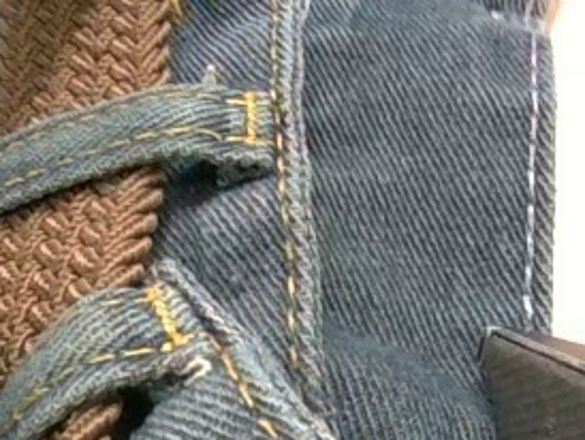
- Say how far the braided belt at (x=75, y=28) is from pixel (x=457, y=327).
- 0.072 meters
- What's the camera depth reading for the braided belt at (x=75, y=28)?
- 0.128 meters
- Compare the depth of pixel (x=7, y=327) and pixel (x=485, y=133). Which is farther?
- Pixel (x=485, y=133)
- How far away does pixel (x=171, y=255) sit from the point where this was shot?
- 0.099 meters
